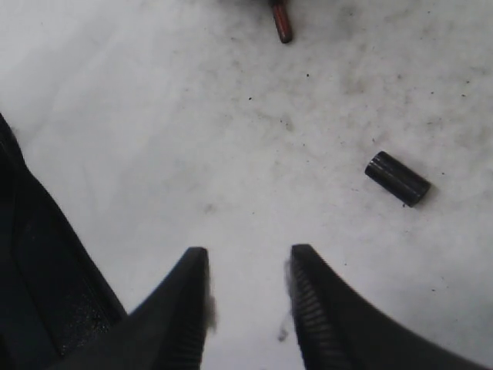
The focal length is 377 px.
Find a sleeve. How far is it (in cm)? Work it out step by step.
Pixel: (397, 179)
Edge pixels: (388, 190), (406, 166)
Span in the image = √((406 − 388)² + (190 − 166)²) = 30 px
Real span ≈ 1.7 cm
Distance = focal length × real span / span in the image = 377 × 1.7 / 30 = 21.4 cm
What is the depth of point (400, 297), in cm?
22.6
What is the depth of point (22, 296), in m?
0.368
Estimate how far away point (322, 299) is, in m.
0.084
